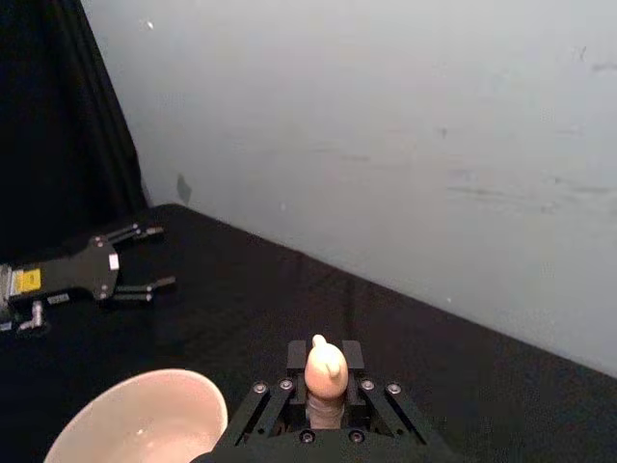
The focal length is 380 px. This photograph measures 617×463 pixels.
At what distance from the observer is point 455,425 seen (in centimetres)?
33.4

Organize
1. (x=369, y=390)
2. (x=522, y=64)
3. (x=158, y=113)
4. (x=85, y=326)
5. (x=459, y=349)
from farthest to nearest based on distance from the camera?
(x=158, y=113) → (x=85, y=326) → (x=459, y=349) → (x=522, y=64) → (x=369, y=390)

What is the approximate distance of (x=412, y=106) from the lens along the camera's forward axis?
39.7 cm

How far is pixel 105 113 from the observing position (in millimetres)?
881

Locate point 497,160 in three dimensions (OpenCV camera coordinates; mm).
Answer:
(183, -68, 359)

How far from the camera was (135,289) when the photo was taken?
379 millimetres

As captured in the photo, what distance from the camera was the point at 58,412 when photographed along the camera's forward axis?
38.6 cm

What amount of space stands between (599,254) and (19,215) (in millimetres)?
1040

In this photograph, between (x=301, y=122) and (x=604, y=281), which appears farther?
(x=301, y=122)

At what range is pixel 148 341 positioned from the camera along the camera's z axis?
0.475 metres

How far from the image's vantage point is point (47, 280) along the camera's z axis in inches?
14.52

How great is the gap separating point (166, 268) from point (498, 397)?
0.511 m

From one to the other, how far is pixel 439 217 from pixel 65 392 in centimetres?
45.7

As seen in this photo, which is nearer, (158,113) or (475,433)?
(475,433)

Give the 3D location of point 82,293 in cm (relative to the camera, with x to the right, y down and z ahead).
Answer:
(-22.2, 6.2, 37.5)

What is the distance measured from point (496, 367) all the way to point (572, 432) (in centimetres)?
7.9

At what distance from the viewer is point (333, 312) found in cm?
48.5

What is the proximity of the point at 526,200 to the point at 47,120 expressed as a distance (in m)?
0.950

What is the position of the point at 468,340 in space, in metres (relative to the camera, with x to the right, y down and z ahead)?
(0.178, 0.120, 0.416)

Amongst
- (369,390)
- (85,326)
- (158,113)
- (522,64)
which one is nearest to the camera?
(369,390)

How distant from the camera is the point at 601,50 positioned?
0.909 feet

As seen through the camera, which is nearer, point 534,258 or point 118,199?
point 534,258

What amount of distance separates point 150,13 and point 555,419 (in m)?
0.803
